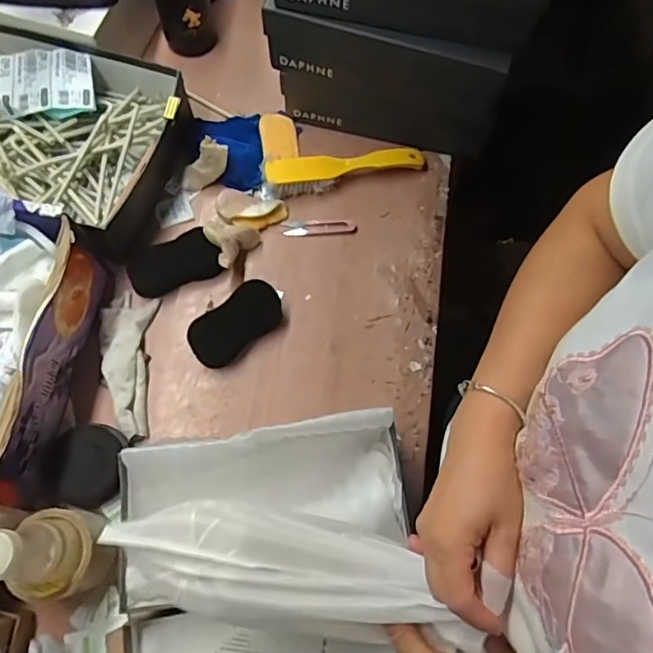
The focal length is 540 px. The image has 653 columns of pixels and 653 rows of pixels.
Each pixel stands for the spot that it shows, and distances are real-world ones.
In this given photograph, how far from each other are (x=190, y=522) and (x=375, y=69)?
22.31 inches

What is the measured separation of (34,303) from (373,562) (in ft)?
1.474

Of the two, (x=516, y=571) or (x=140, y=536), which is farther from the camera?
(x=140, y=536)

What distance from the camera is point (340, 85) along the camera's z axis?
71.1cm

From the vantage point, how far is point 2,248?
59.0 centimetres

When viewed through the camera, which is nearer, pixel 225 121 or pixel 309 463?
pixel 309 463

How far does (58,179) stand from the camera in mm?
718

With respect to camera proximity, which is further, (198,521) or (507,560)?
(198,521)

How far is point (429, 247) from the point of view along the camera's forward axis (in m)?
0.745

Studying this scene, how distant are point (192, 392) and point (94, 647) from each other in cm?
29.6

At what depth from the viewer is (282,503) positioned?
0.597 meters

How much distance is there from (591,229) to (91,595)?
0.619 m

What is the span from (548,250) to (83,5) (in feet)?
2.266

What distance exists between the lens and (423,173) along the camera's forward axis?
31.11 inches

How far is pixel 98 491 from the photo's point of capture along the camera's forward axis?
606 mm

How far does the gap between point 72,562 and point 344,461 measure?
0.299m

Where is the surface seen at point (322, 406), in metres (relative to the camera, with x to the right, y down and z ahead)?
(-0.005, 0.103, 0.689)

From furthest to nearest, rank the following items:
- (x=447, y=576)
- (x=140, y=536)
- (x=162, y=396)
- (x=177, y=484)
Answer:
(x=162, y=396), (x=177, y=484), (x=140, y=536), (x=447, y=576)

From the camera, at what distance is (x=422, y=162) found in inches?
30.32

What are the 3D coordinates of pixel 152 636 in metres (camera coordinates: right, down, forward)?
(-0.188, 0.336, 0.576)

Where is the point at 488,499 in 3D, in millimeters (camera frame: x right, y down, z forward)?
(108, 115, 356)

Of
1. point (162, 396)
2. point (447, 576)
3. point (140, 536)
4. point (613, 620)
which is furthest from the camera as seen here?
point (162, 396)

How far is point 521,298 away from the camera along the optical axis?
41.7 centimetres
